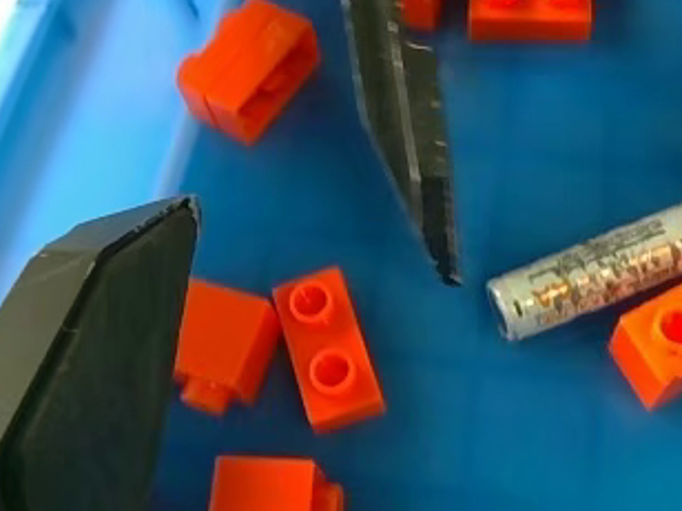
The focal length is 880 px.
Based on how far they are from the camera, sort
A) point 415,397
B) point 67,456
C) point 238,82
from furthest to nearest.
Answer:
1. point 238,82
2. point 415,397
3. point 67,456

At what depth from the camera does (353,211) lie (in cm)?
20.0

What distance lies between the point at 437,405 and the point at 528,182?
55 mm

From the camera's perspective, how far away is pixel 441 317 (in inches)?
7.37

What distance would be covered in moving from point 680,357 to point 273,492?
0.258ft

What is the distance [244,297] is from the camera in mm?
179

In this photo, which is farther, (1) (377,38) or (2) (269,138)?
(2) (269,138)

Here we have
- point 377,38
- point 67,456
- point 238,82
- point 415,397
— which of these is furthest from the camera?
point 238,82

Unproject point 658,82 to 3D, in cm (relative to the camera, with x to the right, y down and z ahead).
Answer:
(7.6, -4.2, 20.2)

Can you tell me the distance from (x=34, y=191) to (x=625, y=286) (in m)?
0.116

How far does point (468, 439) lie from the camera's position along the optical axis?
0.176 metres

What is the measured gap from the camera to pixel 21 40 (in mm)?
158

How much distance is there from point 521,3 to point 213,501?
131 millimetres

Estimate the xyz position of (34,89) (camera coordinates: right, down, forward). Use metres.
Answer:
(-0.055, -0.030, 0.159)

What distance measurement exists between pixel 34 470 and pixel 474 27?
0.554 feet

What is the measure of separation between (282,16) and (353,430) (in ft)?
0.324

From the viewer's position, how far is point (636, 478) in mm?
169

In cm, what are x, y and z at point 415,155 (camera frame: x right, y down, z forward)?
(1.4, -1.9, 16.4)

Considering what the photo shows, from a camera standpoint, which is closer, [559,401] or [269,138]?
[559,401]

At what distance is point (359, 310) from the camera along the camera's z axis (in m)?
0.190

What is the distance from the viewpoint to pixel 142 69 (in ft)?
0.643

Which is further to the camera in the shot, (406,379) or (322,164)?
(322,164)

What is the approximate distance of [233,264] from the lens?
0.651 feet
